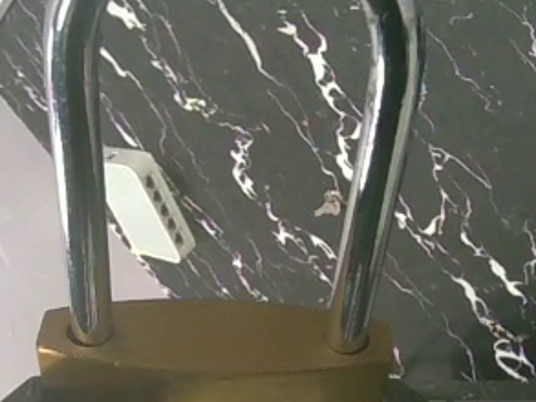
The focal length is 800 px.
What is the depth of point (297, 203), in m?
0.562
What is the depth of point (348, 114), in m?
0.466
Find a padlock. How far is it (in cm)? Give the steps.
Location: (209, 393)
Endpoints: (60, 190), (394, 196)
Apparent size = sqrt((394 - 60)**2 + (196 - 190)**2) = 334 px
Real size ~ 4.8 cm
Depth = focal length * real size / apparent size = 800 * 4.8 / 334 = 11.5 cm
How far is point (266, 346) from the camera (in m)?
0.131
